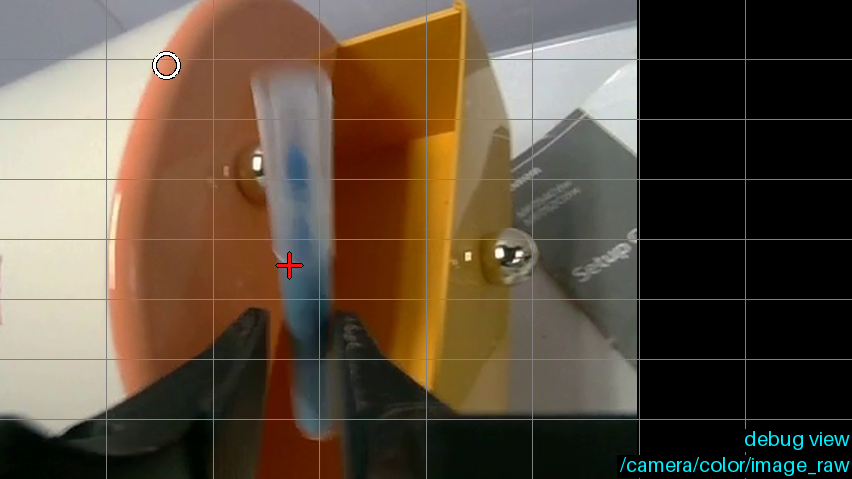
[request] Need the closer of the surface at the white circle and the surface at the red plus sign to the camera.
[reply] surface at the red plus sign
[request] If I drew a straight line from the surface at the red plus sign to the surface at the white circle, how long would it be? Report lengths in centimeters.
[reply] 9.0
